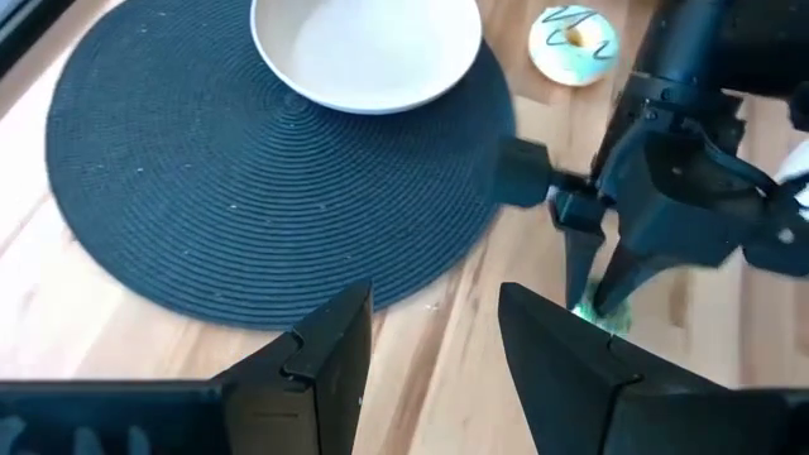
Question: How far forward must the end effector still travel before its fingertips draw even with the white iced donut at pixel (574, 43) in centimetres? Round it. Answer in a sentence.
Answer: In the gripper's forward direction, the gap from the tips to the white iced donut at pixel (574, 43) measures 32 cm.

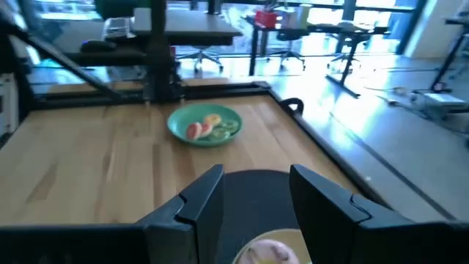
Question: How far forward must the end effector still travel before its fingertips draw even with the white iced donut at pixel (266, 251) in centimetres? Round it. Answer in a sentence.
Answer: In the gripper's forward direction, the gap from the tips to the white iced donut at pixel (266, 251) measures 15 cm.

